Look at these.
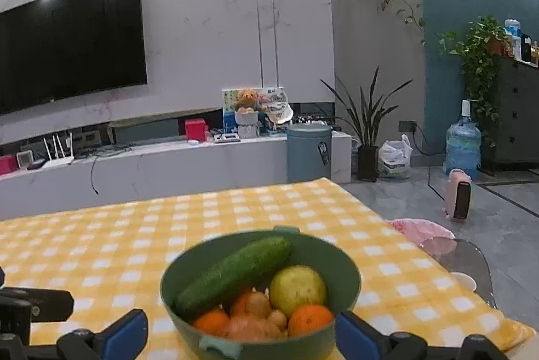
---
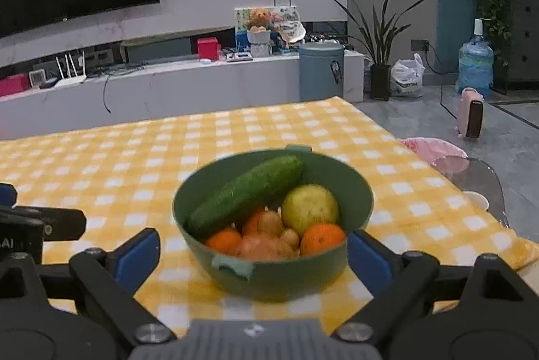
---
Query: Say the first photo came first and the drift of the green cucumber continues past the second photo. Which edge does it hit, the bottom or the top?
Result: the top
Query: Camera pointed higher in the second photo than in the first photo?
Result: no
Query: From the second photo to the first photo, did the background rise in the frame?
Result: no
